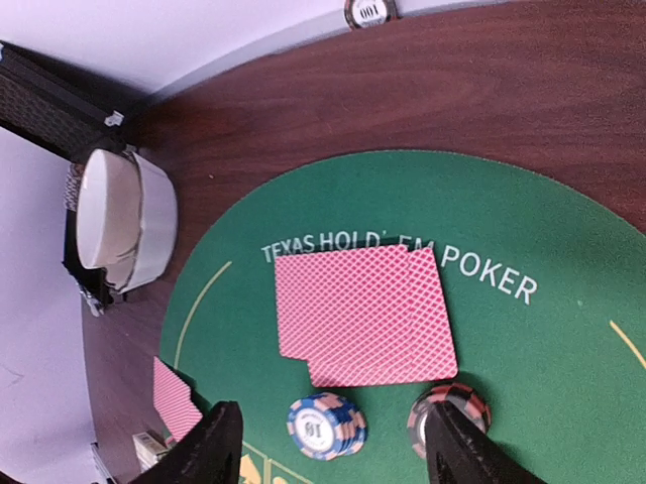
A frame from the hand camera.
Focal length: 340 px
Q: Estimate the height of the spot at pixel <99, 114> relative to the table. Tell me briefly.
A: Relative to the table, the height of the spot at pixel <99, 114> is 6.1 cm.
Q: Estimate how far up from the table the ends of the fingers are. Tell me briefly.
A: To bring its tips level with the table, the hand must descend 8.2 cm.
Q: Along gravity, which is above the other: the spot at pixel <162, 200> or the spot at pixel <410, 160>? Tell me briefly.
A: The one that's higher is the spot at pixel <162, 200>.
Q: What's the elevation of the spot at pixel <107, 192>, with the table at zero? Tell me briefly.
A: Measured up from the table, the spot at pixel <107, 192> is at 7.4 cm.
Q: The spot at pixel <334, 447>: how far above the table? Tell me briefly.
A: The spot at pixel <334, 447> is 1.9 cm above the table.
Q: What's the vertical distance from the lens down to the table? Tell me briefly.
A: The camera is 16.0 cm above the table.
